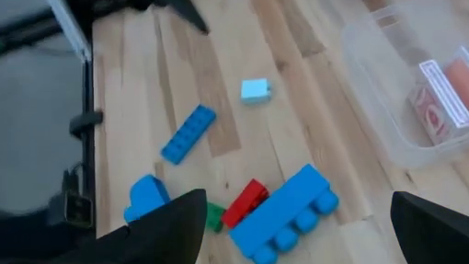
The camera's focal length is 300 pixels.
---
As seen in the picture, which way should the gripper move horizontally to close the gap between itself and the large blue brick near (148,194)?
Left
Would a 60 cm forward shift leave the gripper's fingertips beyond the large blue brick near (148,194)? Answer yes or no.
Yes
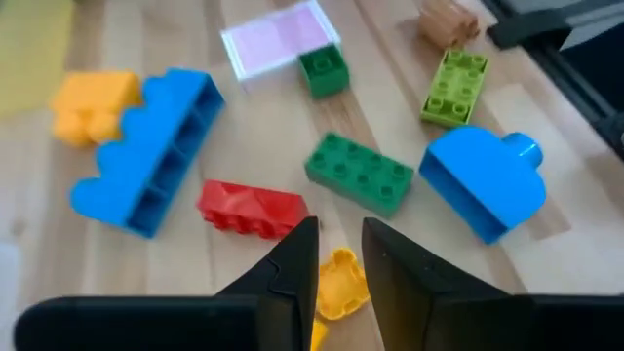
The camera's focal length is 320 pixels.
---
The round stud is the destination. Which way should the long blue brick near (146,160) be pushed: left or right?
Right
